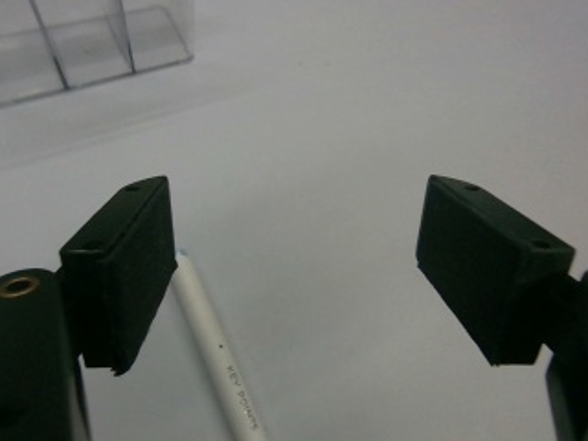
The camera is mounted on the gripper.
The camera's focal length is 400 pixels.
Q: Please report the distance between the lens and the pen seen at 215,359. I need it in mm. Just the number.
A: 187
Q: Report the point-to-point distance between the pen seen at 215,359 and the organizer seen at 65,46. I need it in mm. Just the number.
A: 190
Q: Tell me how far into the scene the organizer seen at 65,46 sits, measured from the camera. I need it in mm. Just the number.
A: 216
